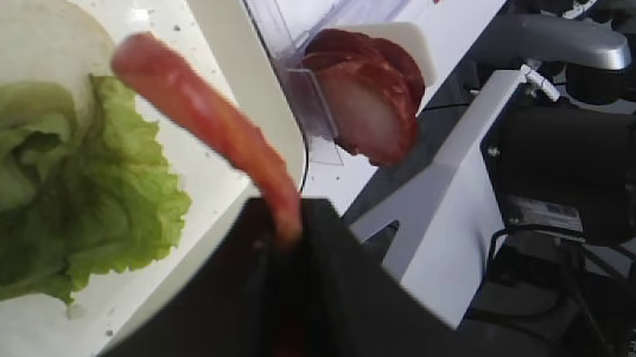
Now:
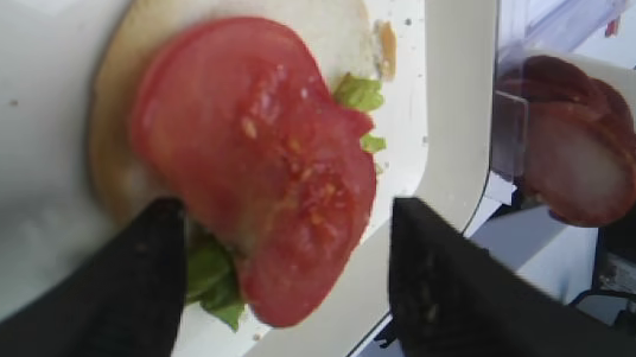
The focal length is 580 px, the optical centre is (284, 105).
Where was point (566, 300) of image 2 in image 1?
[490, 251]
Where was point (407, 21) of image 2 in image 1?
[176, 28]
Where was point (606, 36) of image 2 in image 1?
[435, 2]
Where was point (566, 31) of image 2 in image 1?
[375, 6]
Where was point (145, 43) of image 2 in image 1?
out of view
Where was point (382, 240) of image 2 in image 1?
[226, 222]
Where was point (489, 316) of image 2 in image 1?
on the gripper
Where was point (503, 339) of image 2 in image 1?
on the gripper
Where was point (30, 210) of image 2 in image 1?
out of view
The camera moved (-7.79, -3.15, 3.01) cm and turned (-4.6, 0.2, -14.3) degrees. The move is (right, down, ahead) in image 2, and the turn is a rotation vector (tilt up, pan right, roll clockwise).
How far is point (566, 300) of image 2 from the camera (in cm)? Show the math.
Same point in image 1: (490, 251)
Lens distortion: small
Without the rotation = (490, 251) rotated by (4.6, -0.2, 14.3) degrees = (448, 247)
Disparity in x = 448 − 566 = -118 px
Pixels from centre = 448 − 284 = 164 px
Depth = (focal length × move right − pixels from centre × move ahead) / disparity = (580 × (-7.79) − 164 × 3.01) / (-118) = (-4518.2 − 493.64) / (-118) = -5011.84 / (-118) = 42.5 cm
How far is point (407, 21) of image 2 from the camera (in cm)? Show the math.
Same point in image 1: (176, 28)
Lens distortion: small
Without the rotation = (176, 28) rotated by (4.6, -0.2, 14.3) degrees = (201, -45)
Disparity in x = 201 − 407 = -206 px
Pixels from centre = 201 − 284 = -83 px
Depth = (focal length × move right − pixels from centre × move ahead) / disparity = (580 × (-7.79) − (-83) × 3.01) / (-206) = (-4518.2 − (-249.83)) / (-206) = -4268.37 / (-206) = 20.7 cm
